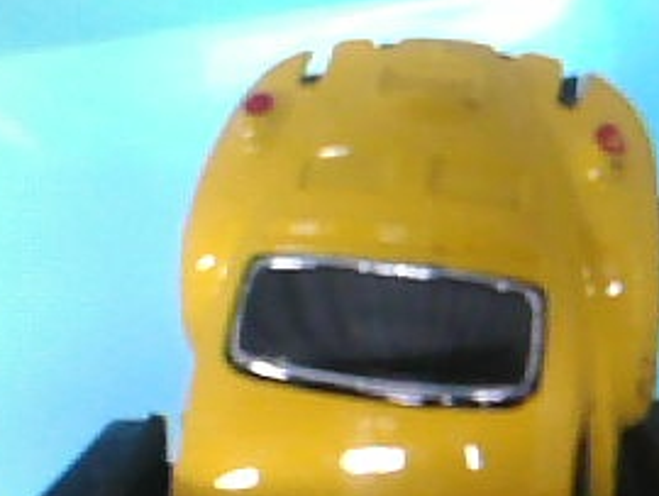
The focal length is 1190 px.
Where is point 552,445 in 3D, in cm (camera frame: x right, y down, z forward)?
(1.8, 1.6, 9.6)

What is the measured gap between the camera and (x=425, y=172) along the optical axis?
10.4 cm

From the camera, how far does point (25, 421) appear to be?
0.355m

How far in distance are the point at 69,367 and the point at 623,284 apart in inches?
10.71

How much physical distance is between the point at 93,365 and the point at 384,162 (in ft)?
0.867

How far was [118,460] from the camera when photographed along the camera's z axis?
0.347 feet

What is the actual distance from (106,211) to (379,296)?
0.277 meters

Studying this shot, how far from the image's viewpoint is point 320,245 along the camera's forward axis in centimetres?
10.1

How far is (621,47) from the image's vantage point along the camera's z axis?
1.095 feet

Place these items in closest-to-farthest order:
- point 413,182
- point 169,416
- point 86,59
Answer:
point 413,182 < point 169,416 < point 86,59

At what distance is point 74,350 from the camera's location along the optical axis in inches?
14.08

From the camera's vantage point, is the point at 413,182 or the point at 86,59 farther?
the point at 86,59

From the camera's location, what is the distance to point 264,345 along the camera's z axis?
0.329 feet

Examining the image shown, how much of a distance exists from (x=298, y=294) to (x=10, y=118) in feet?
0.979

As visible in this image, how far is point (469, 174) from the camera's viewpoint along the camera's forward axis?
10.4 cm

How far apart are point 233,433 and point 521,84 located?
1.72 inches

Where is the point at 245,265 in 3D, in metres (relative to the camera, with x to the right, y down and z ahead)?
(-0.007, 0.001, 0.103)

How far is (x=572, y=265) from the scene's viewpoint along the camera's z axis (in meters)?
0.103

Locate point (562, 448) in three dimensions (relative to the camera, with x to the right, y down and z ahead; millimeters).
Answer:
(19, 16, 96)

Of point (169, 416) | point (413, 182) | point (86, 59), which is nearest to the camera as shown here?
point (413, 182)

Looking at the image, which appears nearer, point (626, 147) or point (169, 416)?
point (626, 147)
